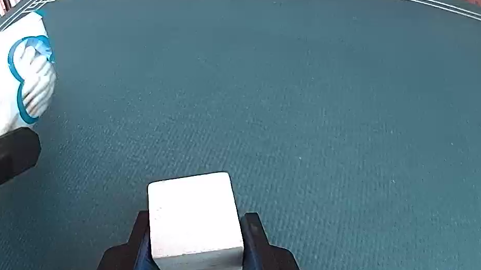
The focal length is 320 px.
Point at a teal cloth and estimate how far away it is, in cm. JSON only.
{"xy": [421, 143], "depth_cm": 14.3}
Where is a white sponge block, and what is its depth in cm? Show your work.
Location: (194, 220)
Edges: (150, 233), (238, 220)
Span in pixels = √((238 - 150)² + (233 - 220)²) = 89 px
Real span ≈ 3.0 cm
Distance = focal length · real span / span in pixels = 320 · 3.0 / 89 = 10.8 cm
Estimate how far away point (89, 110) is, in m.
0.20
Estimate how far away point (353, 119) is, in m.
0.16
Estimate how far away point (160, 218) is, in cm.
10.5
